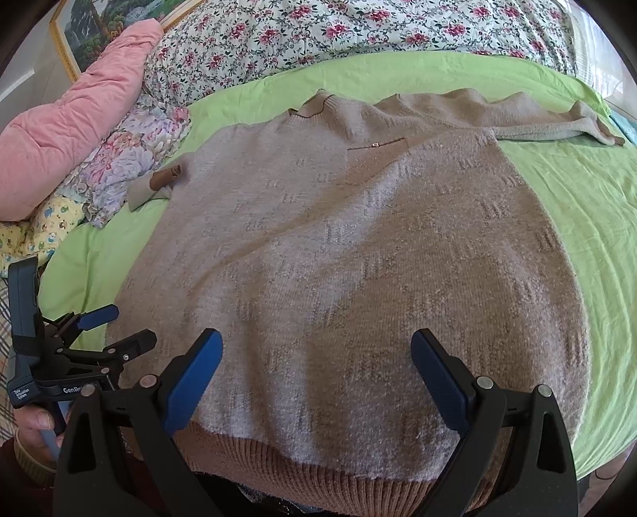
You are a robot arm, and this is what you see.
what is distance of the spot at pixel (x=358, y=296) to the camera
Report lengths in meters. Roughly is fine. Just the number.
0.16

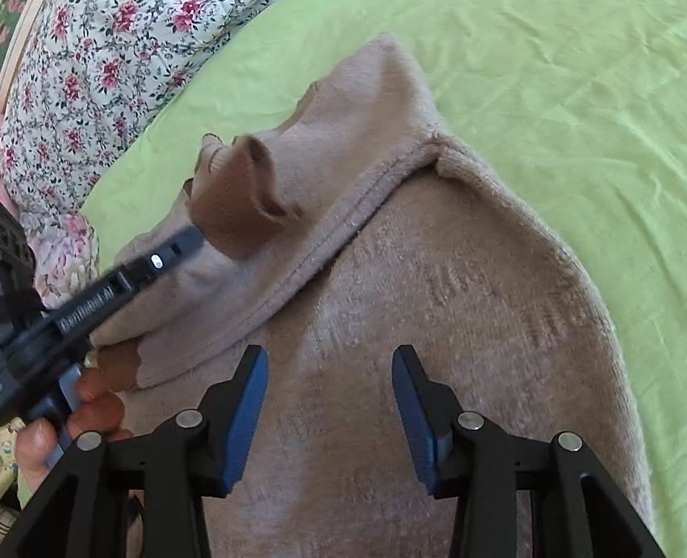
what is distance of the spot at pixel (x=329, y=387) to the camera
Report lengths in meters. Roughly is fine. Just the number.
0.16

